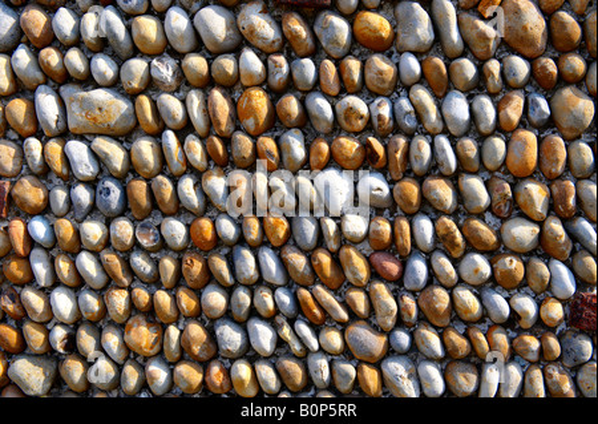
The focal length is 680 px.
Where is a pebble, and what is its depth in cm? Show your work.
Position in the image: (572, 112)
Edges: (568, 87), (576, 137)
Apparent size = sqrt((576 - 568)^2 + (137 - 87)^2) = 51 px
Real size: about 6.2 cm
Depth = focal length * real size / apparent size = 680 * 6.2 / 51 = 82.7 cm
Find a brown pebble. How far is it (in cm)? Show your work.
Position in the image: (522, 153)
Edges: (520, 177), (524, 129)
Apparent size = sqrt((524 - 520)^2 + (177 - 129)^2) = 48 px
Real size: about 5.8 cm
Depth = focal length * real size / apparent size = 680 * 5.8 / 48 = 82.2 cm
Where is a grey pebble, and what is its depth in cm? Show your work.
Position in the image: (117, 32)
Edges: (106, 7), (126, 59)
Apparent size = sqrt((126 - 106)^2 + (59 - 7)^2) = 56 px
Real size: about 6.9 cm
Depth = focal length * real size / apparent size = 680 * 6.9 / 56 = 83.8 cm
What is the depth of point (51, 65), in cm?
85.5
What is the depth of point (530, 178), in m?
0.840
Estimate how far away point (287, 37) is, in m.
0.837
